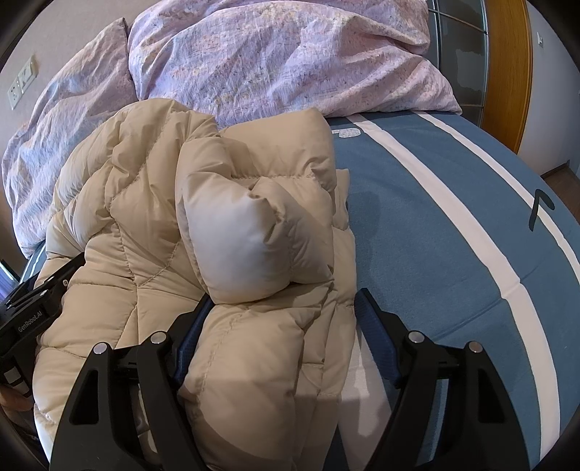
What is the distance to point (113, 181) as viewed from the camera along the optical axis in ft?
0.297

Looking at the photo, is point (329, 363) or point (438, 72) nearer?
point (329, 363)

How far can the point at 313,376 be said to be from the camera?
7.6cm

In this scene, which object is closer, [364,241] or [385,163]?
[364,241]

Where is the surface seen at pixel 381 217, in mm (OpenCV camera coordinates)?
(70, -13, 159)

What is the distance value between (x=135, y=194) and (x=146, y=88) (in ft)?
1.067

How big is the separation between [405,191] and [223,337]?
0.178 meters

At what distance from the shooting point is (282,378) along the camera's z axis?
0.199 ft

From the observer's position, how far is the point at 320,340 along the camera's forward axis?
85 mm

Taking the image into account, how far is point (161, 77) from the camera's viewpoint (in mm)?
244

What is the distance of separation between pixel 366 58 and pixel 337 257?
0.302 meters

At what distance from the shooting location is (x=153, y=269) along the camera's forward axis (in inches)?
3.85

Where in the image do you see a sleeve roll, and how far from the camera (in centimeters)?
(254, 232), 6.8 centimeters

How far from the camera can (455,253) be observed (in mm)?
125

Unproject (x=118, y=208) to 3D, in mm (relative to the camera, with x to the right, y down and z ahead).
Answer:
(-87, -13, 89)

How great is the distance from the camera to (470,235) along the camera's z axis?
0.129m

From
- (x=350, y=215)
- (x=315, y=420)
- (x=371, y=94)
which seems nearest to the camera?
(x=315, y=420)

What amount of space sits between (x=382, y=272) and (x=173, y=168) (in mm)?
132

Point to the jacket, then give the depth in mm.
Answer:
(152, 225), 91 mm
